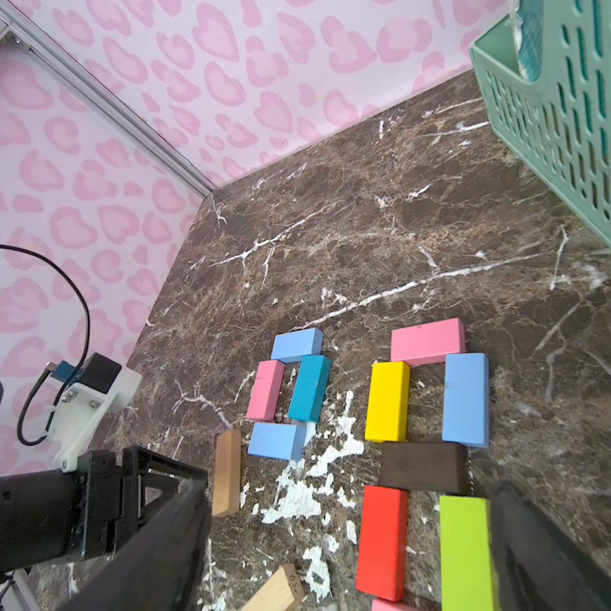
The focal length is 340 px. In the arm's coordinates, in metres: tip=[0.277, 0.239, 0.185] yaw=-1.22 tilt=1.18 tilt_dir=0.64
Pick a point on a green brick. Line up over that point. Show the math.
Green brick: at (464, 551)
Where the gripper would land: (508, 542)
Error right in the picture ~ -0.024 m
Error up in the picture ~ -0.004 m
Picture right, in the arm's axes = (cos(yaw), sin(yaw)) = (cos(-1.22), sin(-1.22)) = (0.344, -0.939)
Picture up, in the arm's axes = (-sin(yaw), cos(yaw)) = (0.939, 0.344)
Move = error right * picture right + error up * picture up = -0.024 * (0.344, -0.939) + (-0.004) * (0.939, 0.344) = (-0.012, 0.021) m
Goal = tip + move = (0.277, 0.239) + (-0.012, 0.021) = (0.265, 0.260) m
Distance to move = sqrt((-0.012)**2 + 0.021**2) = 0.024 m
Lined up already (within 0.02 m)? 0.024 >= 0.02, so no
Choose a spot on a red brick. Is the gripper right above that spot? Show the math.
Red brick: at (383, 539)
Where the gripper would land: (508, 542)
Error right in the picture ~ -0.079 m
Error up in the picture ~ 0.002 m
Picture right, in the arm's axes = (cos(yaw), sin(yaw)) = (cos(-1.22), sin(-1.22)) = (0.344, -0.939)
Picture up, in the arm's axes = (-sin(yaw), cos(yaw)) = (0.939, 0.344)
Move = error right * picture right + error up * picture up = -0.079 * (0.344, -0.939) + 0.002 * (0.939, 0.344) = (-0.025, 0.075) m
Goal = tip + move = (0.277, 0.239) + (-0.025, 0.075) = (0.252, 0.314) m
Distance to move = sqrt((-0.025)**2 + 0.075**2) = 0.079 m
Lined up (within 0.02 m)? 0.079 >= 0.02, so no
